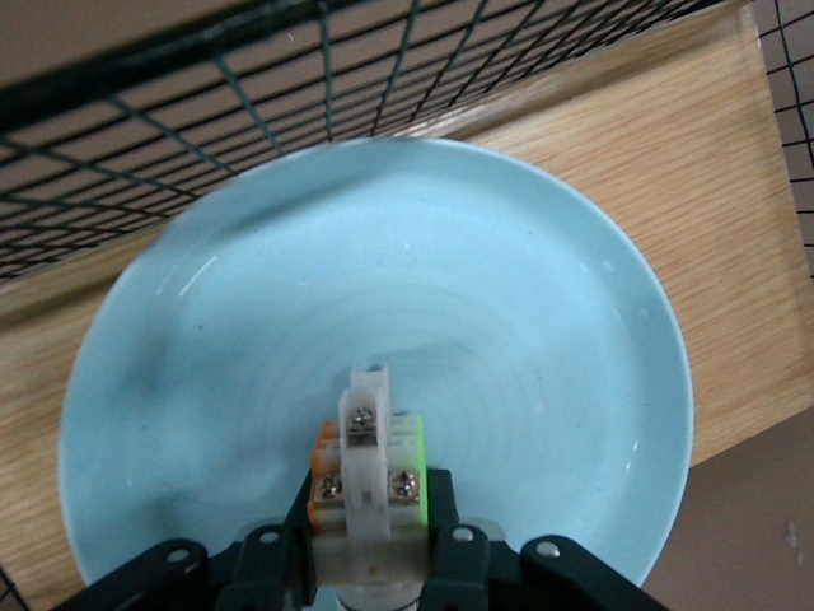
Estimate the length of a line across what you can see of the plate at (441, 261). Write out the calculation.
True size ~ 17.9 cm
Edge pixels: (77, 359), (686, 361)
Size in pixels = sqrt((686 - 77)**2 + (361 - 359)**2) = 609 px
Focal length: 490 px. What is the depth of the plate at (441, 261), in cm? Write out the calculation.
Depth = focal length * true size / size in pixels = 490 * 17.9 / 609 = 14.4 cm
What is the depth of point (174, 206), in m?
0.14
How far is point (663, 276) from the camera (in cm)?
17.2
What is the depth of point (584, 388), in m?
0.17
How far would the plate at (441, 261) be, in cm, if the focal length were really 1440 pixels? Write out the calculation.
Depth = focal length * true size / size in pixels = 1440 * 17.9 / 609 = 42.3 cm
